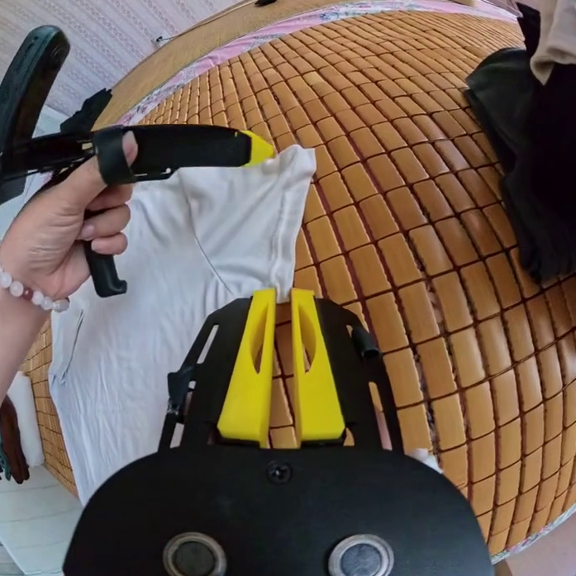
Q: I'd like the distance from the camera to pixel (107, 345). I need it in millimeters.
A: 224 mm
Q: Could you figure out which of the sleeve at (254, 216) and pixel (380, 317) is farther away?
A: the sleeve at (254, 216)
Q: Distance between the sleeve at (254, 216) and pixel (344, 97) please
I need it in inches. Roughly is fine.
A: 7 in
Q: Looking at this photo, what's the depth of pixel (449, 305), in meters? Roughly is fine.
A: 0.13 m
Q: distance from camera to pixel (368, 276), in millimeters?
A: 148 mm
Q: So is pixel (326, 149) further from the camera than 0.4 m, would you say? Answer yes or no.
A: no
